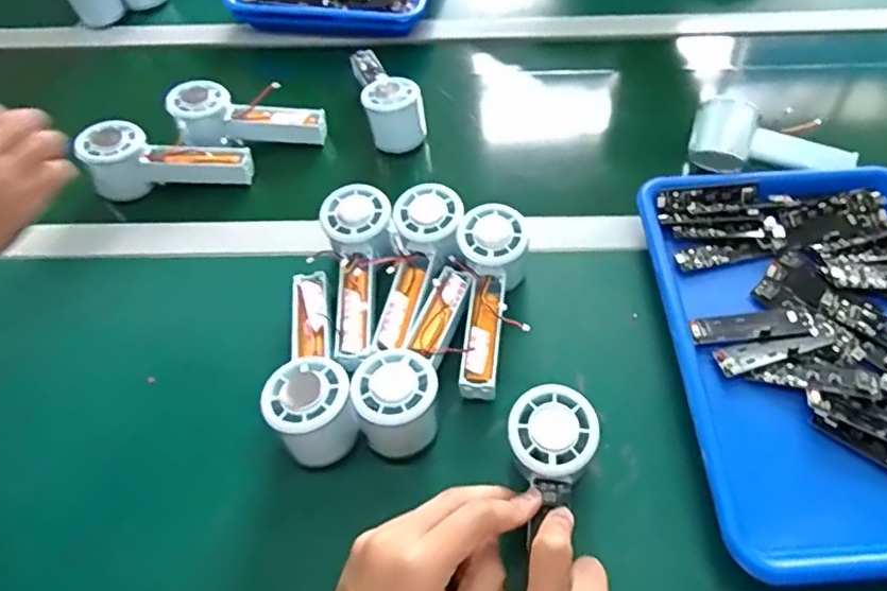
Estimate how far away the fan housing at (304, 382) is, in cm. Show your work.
Opposite edges: (295, 275), (334, 465)
Real size ≈ 14.4 cm
Size in the image = √((334 − 295)² + (465 − 275)²) = 194 px
Focal length ≈ 630 px
Depth = focal length × real size ÷ size in the image = 630 × 14.4 ÷ 194 = 46.8 cm
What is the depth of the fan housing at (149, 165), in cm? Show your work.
Opposite edges: (74, 159), (253, 159)
Real size ≈ 17.8 cm
Size in the image = 253 − 74 = 179 px
Depth = focal length × real size ÷ size in the image = 630 × 17.8 ÷ 179 = 62.6 cm
